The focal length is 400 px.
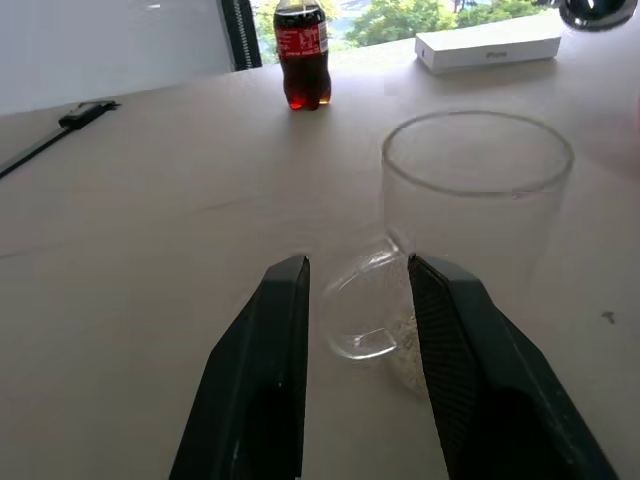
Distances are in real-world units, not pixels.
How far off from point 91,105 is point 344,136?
38.9 centimetres

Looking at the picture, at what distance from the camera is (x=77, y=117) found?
510mm

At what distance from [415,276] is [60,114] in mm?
652

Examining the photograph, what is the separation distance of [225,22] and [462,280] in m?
0.882

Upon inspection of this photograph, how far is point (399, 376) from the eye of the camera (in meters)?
0.177

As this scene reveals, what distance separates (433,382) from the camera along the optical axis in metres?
0.079

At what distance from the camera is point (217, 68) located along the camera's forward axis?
83.2 centimetres

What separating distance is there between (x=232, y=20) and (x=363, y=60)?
1.180 feet

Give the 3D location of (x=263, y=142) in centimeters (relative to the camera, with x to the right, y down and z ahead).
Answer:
(-6.6, -10.4, 41.9)

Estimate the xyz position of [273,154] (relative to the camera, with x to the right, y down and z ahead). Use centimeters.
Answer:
(-5.3, -8.6, 39.6)

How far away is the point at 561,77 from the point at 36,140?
26.39 inches

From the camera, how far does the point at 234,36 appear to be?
2.648ft

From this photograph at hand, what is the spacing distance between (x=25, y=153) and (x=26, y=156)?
0.012 m

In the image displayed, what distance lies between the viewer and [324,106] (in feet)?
1.571

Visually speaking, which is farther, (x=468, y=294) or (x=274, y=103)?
(x=274, y=103)

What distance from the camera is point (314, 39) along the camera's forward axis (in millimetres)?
423

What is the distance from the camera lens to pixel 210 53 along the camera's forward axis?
81.5 cm

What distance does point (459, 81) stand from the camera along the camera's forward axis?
498 mm

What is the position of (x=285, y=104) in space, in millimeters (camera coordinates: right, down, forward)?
(-51, -172, 497)
